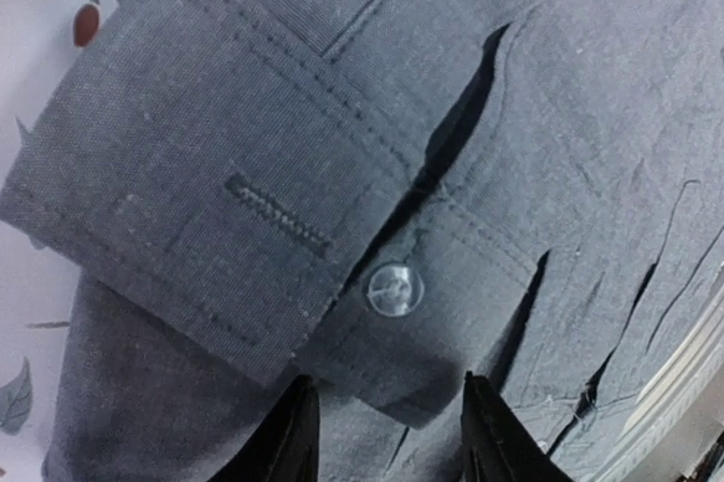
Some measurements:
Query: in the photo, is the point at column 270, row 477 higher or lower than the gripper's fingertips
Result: Lower
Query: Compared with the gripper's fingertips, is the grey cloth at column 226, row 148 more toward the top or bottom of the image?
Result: Top
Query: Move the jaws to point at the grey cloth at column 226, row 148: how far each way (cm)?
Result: Left by 2.7 cm, up by 6.4 cm
